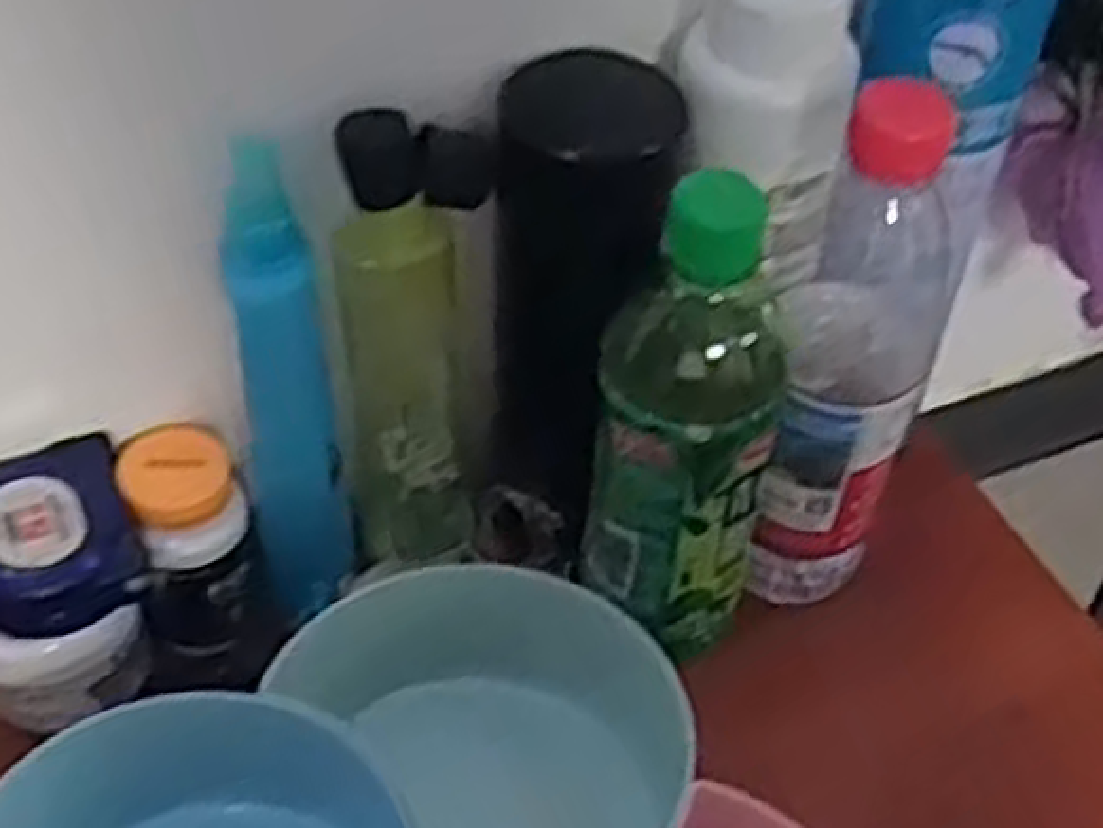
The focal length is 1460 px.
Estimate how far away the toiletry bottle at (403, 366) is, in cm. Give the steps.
Opposite edges: (401, 110), (389, 572)
Real size ≈ 17.2 cm
Size in the image = √((401 - 389)² + (572 - 110)²) = 462 px
Distance from the camera = focal length × real size / size in the image = 1460 × 17.2 / 462 = 54.4 cm
